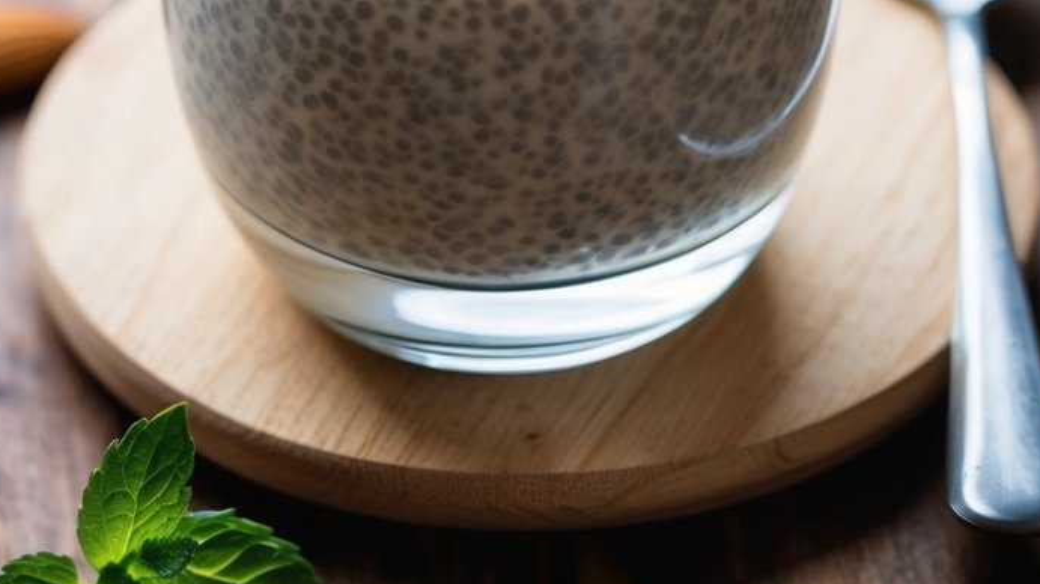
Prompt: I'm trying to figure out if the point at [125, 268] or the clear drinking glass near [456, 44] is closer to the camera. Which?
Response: clear drinking glass near [456, 44]

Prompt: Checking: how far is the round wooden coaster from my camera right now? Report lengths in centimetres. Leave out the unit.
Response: 41.6

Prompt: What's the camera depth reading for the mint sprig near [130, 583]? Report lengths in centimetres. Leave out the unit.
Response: 39.3

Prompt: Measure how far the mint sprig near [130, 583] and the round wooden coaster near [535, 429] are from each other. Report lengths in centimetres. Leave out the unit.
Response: 5.6

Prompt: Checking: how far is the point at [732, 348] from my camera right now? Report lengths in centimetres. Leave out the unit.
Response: 43.0

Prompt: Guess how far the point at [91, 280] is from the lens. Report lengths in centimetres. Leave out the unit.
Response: 44.2

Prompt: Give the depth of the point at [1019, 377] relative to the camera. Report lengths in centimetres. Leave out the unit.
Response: 41.4

